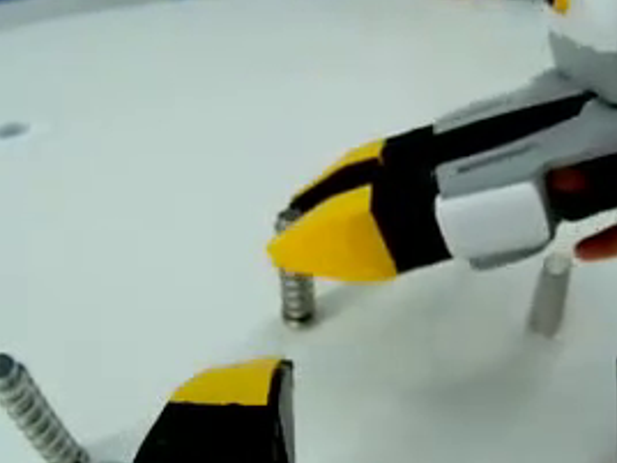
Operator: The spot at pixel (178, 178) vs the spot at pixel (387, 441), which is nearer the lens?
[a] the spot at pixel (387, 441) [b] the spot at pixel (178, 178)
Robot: [a] the spot at pixel (387, 441)
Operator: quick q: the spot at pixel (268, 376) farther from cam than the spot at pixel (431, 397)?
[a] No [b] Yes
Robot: [a] No
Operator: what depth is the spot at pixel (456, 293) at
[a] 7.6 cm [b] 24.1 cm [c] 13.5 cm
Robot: [b] 24.1 cm
